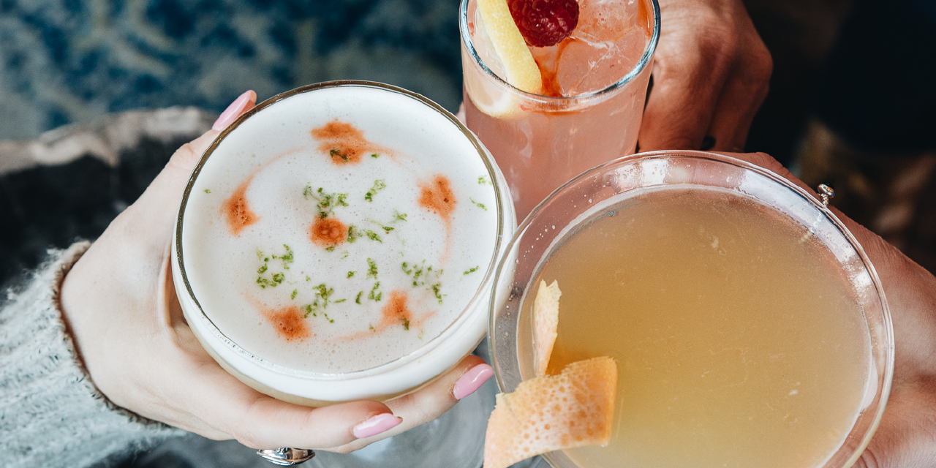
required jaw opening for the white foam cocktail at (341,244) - 9.8 cm
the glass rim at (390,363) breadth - 8.9 cm
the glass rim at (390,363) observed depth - 26.4 cm
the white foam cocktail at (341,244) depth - 28.0 cm
